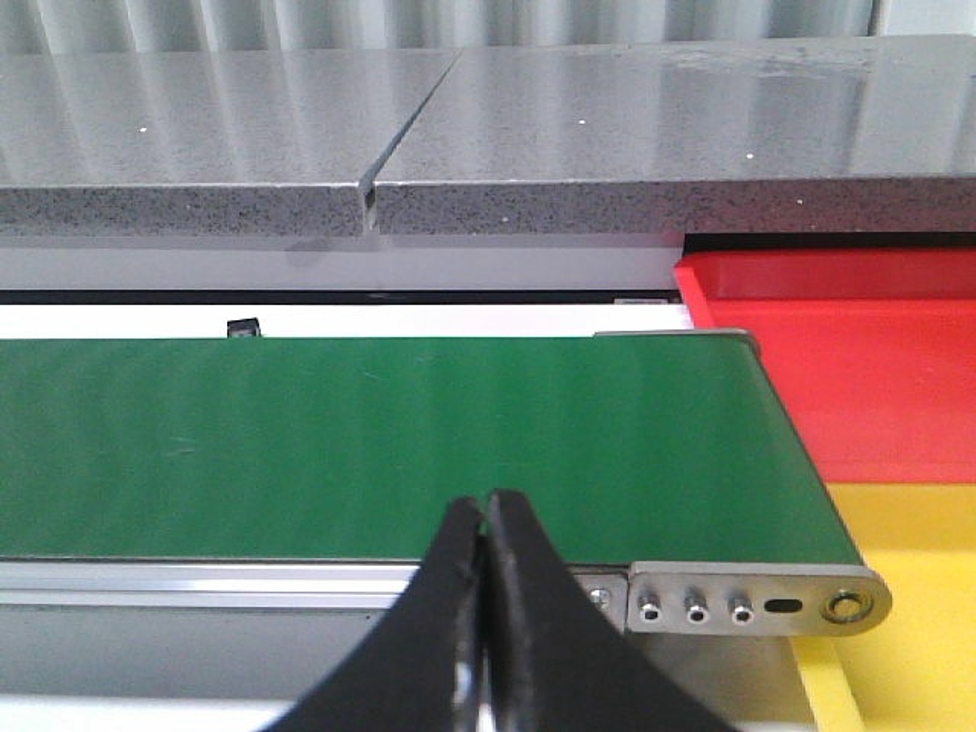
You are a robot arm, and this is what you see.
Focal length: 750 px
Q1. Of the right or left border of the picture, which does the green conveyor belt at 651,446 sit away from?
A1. left

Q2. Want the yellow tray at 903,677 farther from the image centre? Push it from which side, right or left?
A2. left

